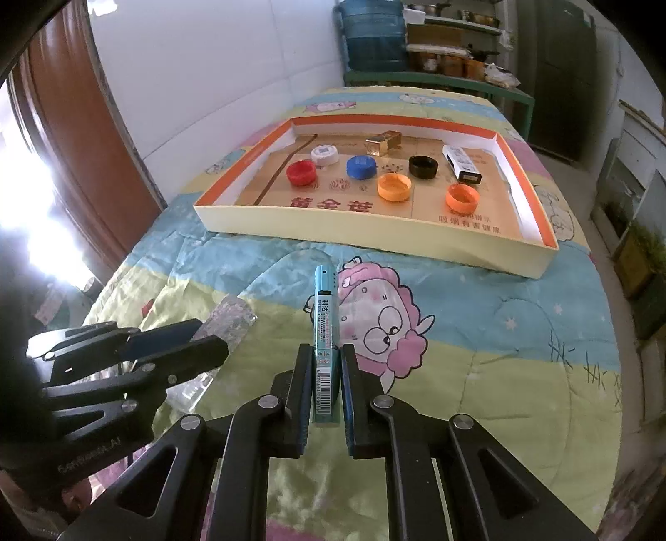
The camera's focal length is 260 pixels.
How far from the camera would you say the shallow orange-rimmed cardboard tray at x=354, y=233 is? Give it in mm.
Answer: 175 millimetres
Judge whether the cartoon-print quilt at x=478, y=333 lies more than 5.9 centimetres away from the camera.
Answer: yep
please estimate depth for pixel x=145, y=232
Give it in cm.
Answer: 26.9 centimetres
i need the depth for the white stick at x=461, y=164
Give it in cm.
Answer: 21.7 centimetres
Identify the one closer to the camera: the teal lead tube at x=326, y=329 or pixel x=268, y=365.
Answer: the teal lead tube at x=326, y=329
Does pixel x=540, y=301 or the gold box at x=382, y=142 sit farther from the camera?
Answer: the gold box at x=382, y=142
